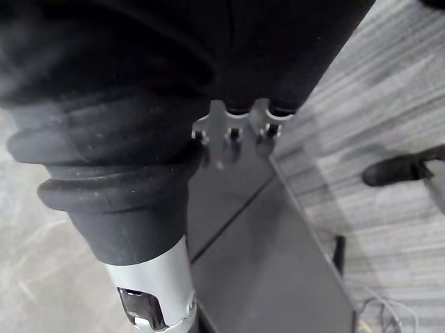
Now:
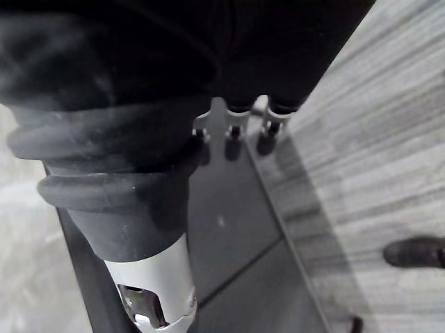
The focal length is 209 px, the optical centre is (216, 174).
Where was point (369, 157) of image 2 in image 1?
[348, 86]
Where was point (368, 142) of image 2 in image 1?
[346, 71]
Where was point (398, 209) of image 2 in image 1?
[375, 134]
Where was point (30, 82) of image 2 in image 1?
on the gripper
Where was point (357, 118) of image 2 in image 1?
hidden
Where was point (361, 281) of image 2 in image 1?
[343, 204]
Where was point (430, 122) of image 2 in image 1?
[405, 42]
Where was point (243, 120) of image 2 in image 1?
on the gripper
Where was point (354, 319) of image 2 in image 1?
[338, 238]
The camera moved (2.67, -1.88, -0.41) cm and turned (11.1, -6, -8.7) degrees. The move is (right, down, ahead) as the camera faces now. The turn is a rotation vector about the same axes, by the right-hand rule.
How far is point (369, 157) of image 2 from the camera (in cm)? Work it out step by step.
Match in image 1: (348, 86)
Lens distortion: small
Corrected for the turn = (348, 86) rotated by (-11.1, 6, 8.7) degrees = (382, 148)
Disparity in x = 382 - 369 = 13 px
Pixels from centre = 382 - 216 = 166 px
Depth = (focal length × move right - pixels from centre × move ahead) / disparity = (209 × 2.67 - 166 × (-0.41)) / 13 = (558.03 - (-68.06)) / 13 = 626.09 / 13 = 48.2 cm
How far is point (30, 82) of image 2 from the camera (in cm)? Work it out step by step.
Match in image 1: it moves with the camera, so can't triangulate
Depth by eye ≈ 3.7 cm
